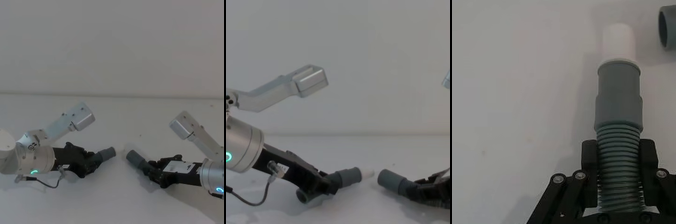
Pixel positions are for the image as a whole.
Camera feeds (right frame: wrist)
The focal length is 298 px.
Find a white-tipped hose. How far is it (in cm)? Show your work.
Pixel: (618, 96)
Endpoints: (595, 118), (641, 117)
Apparent size = √((641 − 595)² + (118 − 117)²) = 46 px
Physical size ≈ 2.4 cm
Distance = focal length × physical size / apparent size = 298 × 2.4 / 46 = 15.5 cm
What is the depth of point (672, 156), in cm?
14.9
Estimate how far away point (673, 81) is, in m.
0.165
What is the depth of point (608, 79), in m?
0.157
